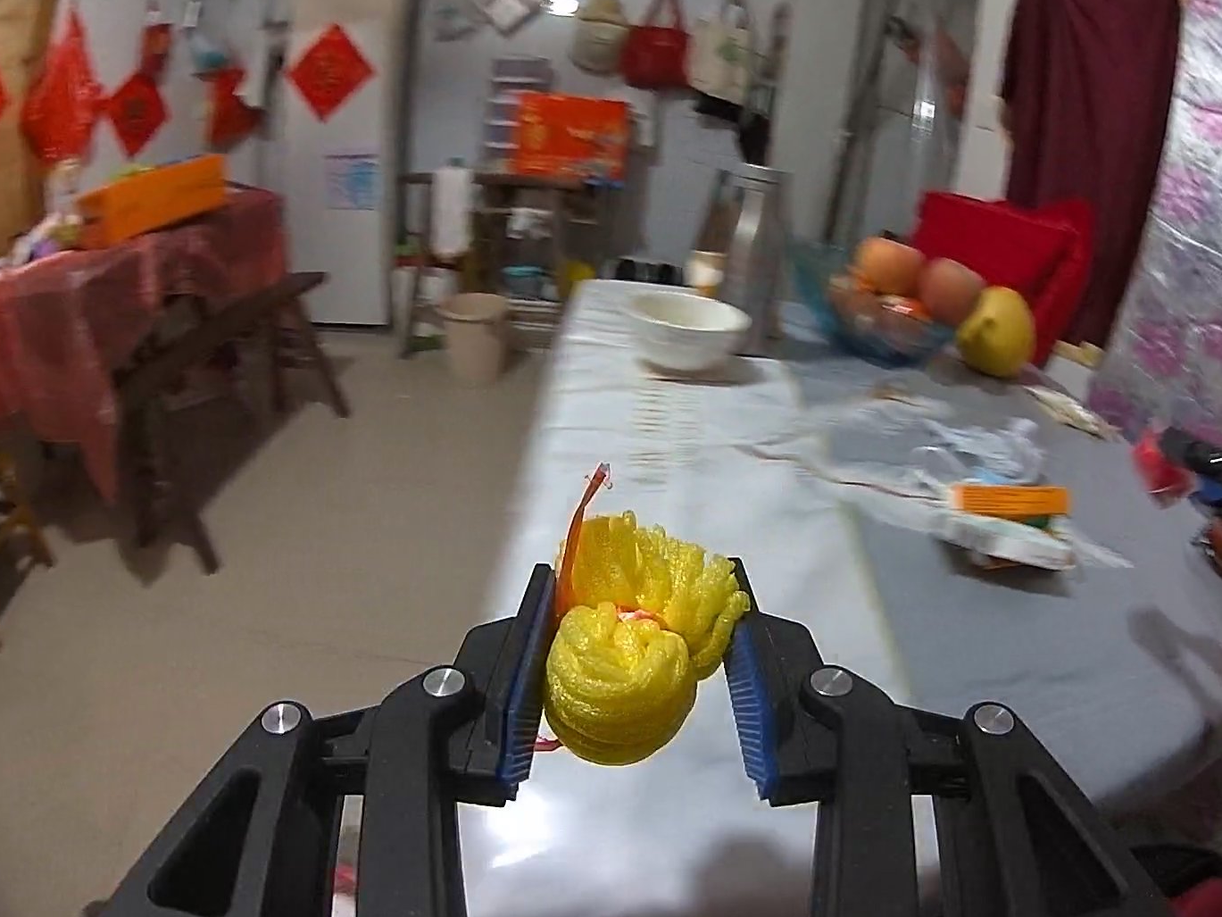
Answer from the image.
Operator: Which arrow key, right or left, moves a cursor on this image from the orange-and-white packet @ (1010, 521) toward the metal jug?
A. left B. right
Robot: A.
Operator: If an ultrasonic sensor beside the lens pinged both, which echo would return first: the yellow pomelo or the orange-and-white packet @ (1010, 521)?
A. the orange-and-white packet B. the yellow pomelo
Robot: A.
Operator: In the OpenGL convention, where the camera looks down the negative z axis, which object has a z value nearer to zero, the metal jug or the orange-and-white packet @ (1010, 521)?
A. the metal jug B. the orange-and-white packet
Robot: B.
Operator: Suppose the image is a map with north at the top. Is the orange-and-white packet @ (1010, 521) north of the metal jug?
A. yes B. no
Robot: B.
Operator: If this image were rotated a full 360 degrees, on which side of the orange-and-white packet @ (1010, 521) would the metal jug be, left or right?
A. right B. left
Robot: B.
